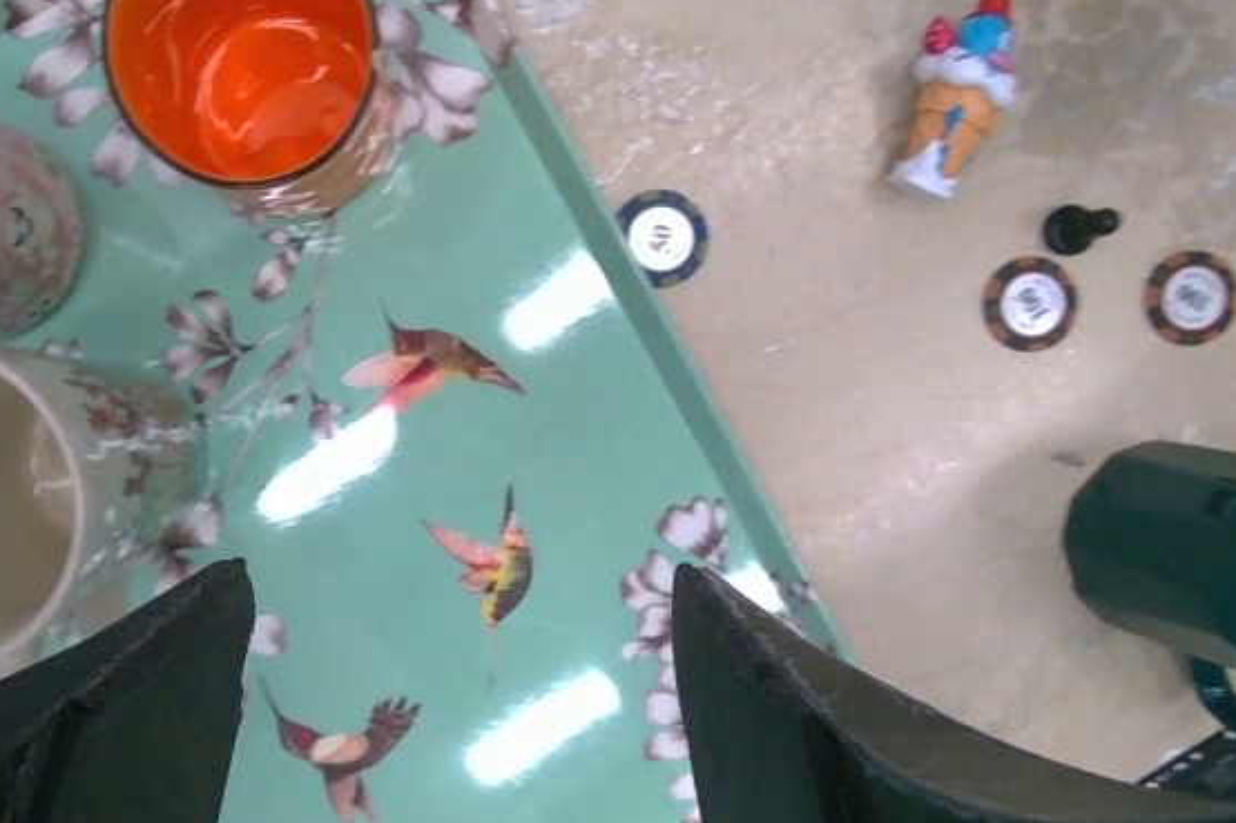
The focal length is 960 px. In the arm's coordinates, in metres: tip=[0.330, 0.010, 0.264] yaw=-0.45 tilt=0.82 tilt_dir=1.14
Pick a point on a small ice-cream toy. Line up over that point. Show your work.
Small ice-cream toy: pixel (967, 65)
Where the gripper would land: (496, 474)
Error right in the image: about 0.176 m
Error up in the image: about 0.158 m
Image right, in the arm's axes = (cos(yaw), sin(yaw)) = (cos(-0.45), sin(-0.45)) = (0.900, -0.435)
Image up, in the arm's axes = (-sin(yaw), cos(yaw)) = (0.435, 0.900)
Move = error right * image right + error up * image up = 0.176 * (0.900, -0.435) + 0.158 * (0.435, 0.900) = (0.227, 0.066) m
Target = tip + move = (0.330, 0.010) + (0.227, 0.066) = (0.557, 0.076) m
Length of the move = sqrt(0.227^2 + 0.066^2) = 0.236 m
Lined up before moving (within 0.02 m)? 0.236 >= 0.02, so no
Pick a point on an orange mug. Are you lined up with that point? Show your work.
Orange mug: pixel (257, 99)
Where the gripper would land: (496, 474)
Error right in the image: about -0.095 m
Error up in the image: about 0.149 m
Image right, in the arm's axes = (cos(yaw), sin(yaw)) = (cos(-0.45), sin(-0.45)) = (0.900, -0.435)
Image up, in the arm's axes = (-sin(yaw), cos(yaw)) = (0.435, 0.900)
Move = error right * image right + error up * image up = -0.095 * (0.900, -0.435) + 0.149 * (0.435, 0.900) = (-0.021, 0.175) m
Target = tip + move = (0.330, 0.010) + (-0.021, 0.175) = (0.309, 0.185) m
Length of the move = sqrt((-0.021)^2 + 0.175^2) = 0.176 m
Lined up (within 0.02 m)? 0.176 >= 0.02, so no
